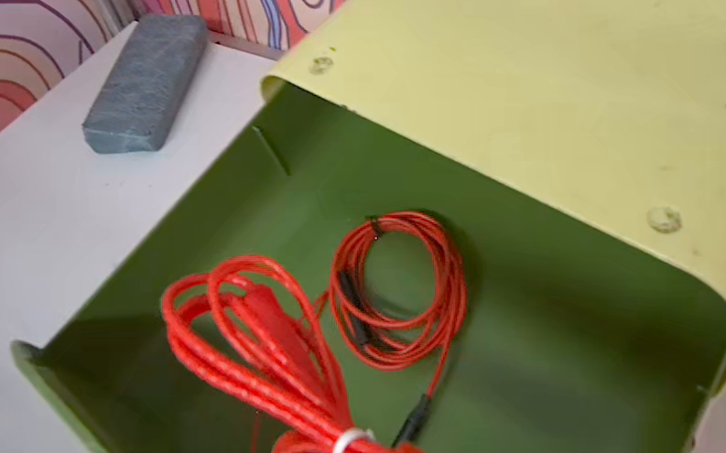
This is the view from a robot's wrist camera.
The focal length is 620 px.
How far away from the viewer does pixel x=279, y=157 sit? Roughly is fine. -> Around 28 cm
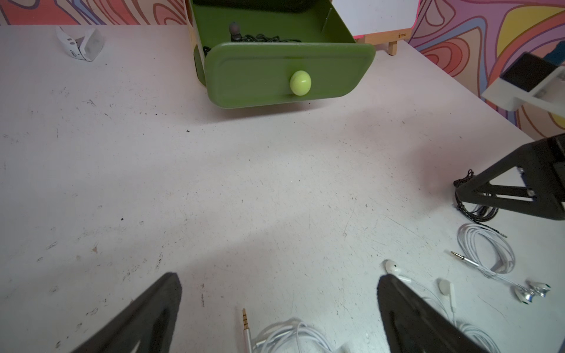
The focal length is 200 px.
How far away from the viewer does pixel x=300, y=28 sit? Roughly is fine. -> Around 32 cm
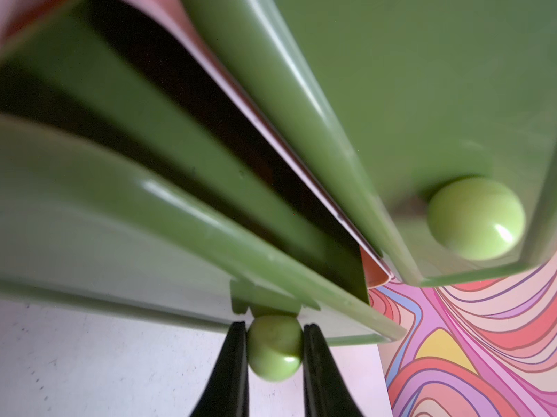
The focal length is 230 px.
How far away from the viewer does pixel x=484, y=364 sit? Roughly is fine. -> Around 49 cm
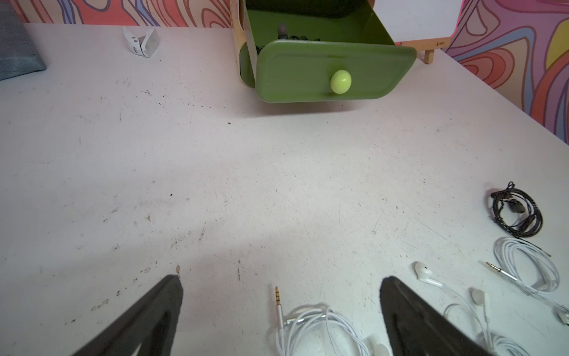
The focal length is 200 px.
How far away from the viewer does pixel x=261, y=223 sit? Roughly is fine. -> Around 22 cm
